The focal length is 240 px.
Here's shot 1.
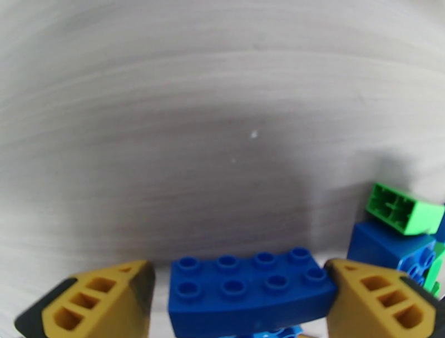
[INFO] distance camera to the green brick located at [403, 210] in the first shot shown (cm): 8
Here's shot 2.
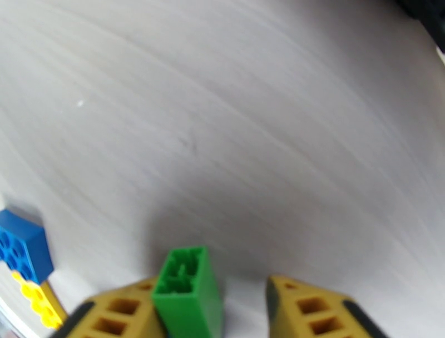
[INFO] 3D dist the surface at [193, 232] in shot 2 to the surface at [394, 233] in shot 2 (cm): 10
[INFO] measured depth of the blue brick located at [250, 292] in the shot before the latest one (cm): 7
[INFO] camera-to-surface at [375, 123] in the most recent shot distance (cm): 8
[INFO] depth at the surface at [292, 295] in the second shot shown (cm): 7
